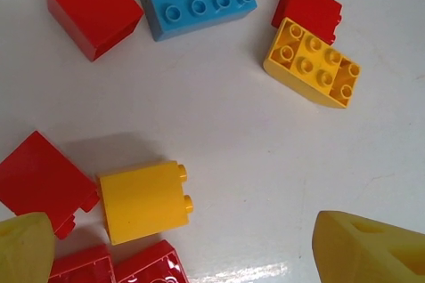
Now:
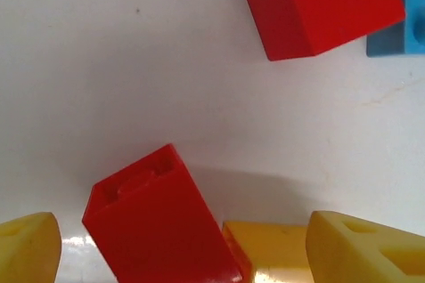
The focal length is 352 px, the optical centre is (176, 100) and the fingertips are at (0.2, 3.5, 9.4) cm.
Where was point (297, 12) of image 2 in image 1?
[78, 27]
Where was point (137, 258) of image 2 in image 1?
[22, 195]
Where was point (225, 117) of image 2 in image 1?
[74, 104]
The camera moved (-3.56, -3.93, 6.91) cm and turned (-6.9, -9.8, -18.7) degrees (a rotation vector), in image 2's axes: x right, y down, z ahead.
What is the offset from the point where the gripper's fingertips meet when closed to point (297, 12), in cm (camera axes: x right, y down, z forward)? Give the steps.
Same point in image 1: (78, 27)
Lens distortion: small
With the camera's turn undone = (78, 27) rotated by (6.9, 9.8, 18.7) degrees = (173, -34)
Disparity in x = 173 - 297 = -124 px
Pixels from centre = 173 - 176 = -3 px
Depth = (focal length × move right - pixels from centre × move ahead) / disparity = (352 × (-3.56) - (-3) × 6.91) / (-124) = (-1253.12 - (-20.73)) / (-124) = -1232.39 / (-124) = 9.9 cm
Right of the camera = (x - centre x) × depth / focal length = (297 - 176) × 9.9 / 352 = 3.4 cm
Down from the camera = (y - centre y) × depth / focal length = (12 - 100) × 9.9 / 352 = -2.5 cm
From the fingertips = (right, down, depth) - fingertips = (3.4, -2.5, 9.9) - (0.2, 3.5, 9.4) = (3.2, -6.0, 0.5) cm
Is that point where the fingertips would close? no
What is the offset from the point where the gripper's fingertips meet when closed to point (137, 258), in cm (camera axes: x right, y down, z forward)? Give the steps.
Same point in image 1: (22, 195)
Lens distortion: small
With the camera's turn undone = (22, 195) rotated by (6.9, 9.8, 18.7) degrees = (77, 107)
Disparity in y = 107 - 258 = -151 px
Pixels from centre = 107 - 100 = 7 px
Depth = (focal length × move down - pixels from centre × move ahead) / disparity = (352 × (-3.93) - 7 × 6.91) / (-151) = (-1383.36 - 48.37) / (-151) = -1431.73 / (-151) = 9.5 cm
Right of the camera = (x - centre x) × depth / focal length = (137 - 176) × 9.5 / 352 = -1.1 cm
Down from the camera = (y - centre y) × depth / focal length = (258 - 100) × 9.5 / 352 = 4.3 cm
From the fingertips = (right, down, depth) - fingertips = (-1.1, 4.3, 9.5) - (0.2, 3.5, 9.4) = (-1.3, 0.8, 0.1) cm
Is that point where the fingertips would close? yes
